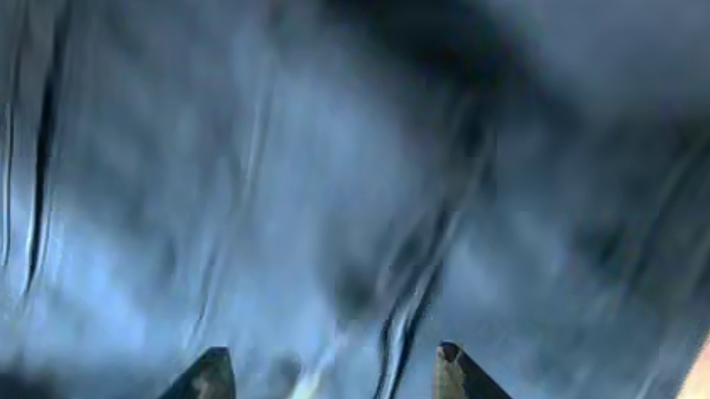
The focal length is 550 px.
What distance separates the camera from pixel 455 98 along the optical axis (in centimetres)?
14.0

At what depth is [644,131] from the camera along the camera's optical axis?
4.83 inches

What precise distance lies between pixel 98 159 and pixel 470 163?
0.132 meters

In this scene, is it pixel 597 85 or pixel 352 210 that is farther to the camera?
pixel 352 210

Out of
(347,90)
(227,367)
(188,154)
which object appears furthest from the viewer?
(188,154)

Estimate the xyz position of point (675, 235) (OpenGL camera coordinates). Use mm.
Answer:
(69, -8, -122)

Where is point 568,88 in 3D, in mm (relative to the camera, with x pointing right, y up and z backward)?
(49, 26, -129)

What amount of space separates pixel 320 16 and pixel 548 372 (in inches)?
4.37

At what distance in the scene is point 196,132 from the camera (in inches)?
6.96

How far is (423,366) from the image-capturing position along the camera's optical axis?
149 mm

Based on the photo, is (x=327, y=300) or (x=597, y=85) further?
(x=327, y=300)

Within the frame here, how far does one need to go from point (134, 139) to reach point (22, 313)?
91mm

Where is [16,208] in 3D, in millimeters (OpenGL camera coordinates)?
(-133, -4, -209)

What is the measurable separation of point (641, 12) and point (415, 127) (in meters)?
0.057

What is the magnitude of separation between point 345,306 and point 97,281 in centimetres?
10.1

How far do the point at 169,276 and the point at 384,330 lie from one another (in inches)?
3.12

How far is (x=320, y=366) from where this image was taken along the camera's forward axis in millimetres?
161

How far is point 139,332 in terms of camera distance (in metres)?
0.193

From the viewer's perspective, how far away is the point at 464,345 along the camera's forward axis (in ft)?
0.473

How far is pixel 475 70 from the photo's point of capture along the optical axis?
0.137 metres

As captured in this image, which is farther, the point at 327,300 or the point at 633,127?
the point at 327,300

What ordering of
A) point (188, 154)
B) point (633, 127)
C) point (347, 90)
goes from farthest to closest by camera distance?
point (188, 154) > point (347, 90) > point (633, 127)

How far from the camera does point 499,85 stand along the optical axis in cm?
13.5
